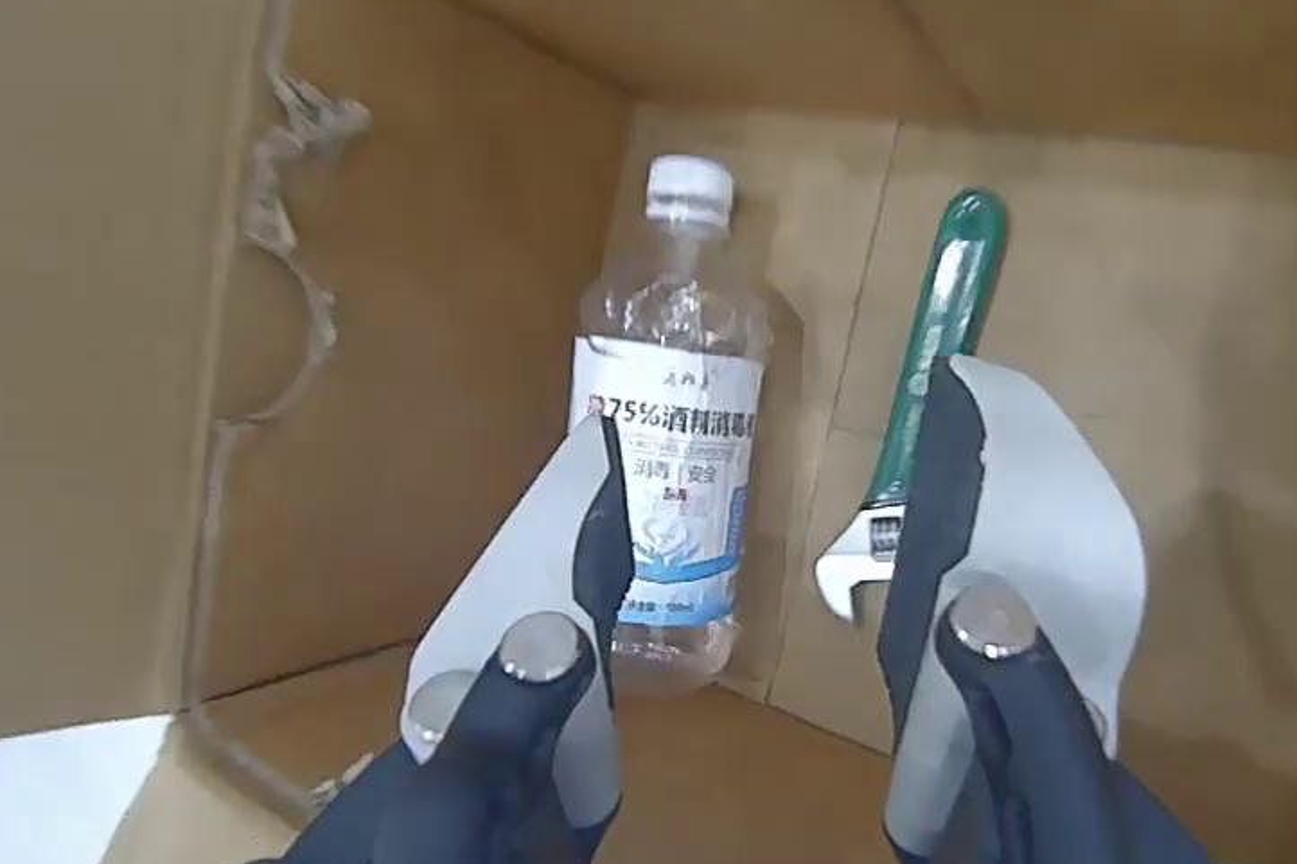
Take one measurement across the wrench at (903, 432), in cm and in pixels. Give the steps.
Real size ≈ 15.3 cm
Edges: (837, 615), (991, 194)
Size in the image = √((991 − 837)² + (615 − 194)²) = 448 px
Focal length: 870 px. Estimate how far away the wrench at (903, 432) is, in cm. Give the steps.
Depth = focal length × real size / size in the image = 870 × 15.3 / 448 = 29.7 cm
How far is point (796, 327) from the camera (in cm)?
31.6
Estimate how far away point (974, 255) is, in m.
0.281
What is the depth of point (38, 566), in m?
0.210
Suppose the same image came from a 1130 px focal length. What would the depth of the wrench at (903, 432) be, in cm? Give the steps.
Depth = focal length × real size / size in the image = 1130 × 15.3 / 448 = 38.6 cm
